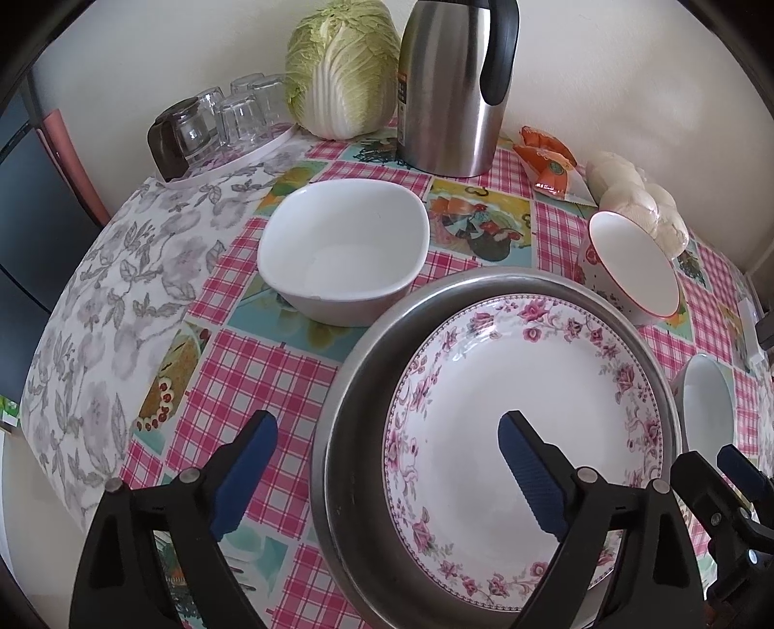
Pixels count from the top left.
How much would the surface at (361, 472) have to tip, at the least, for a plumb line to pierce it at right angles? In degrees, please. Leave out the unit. 3
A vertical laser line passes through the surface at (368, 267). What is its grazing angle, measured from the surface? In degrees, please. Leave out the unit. 90
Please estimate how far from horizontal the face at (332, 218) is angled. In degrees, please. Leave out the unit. 83
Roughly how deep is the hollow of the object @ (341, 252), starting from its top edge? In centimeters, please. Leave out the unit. 6
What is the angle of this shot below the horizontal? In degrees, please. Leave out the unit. 60
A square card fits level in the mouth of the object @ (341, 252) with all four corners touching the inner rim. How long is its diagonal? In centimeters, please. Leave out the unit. 10
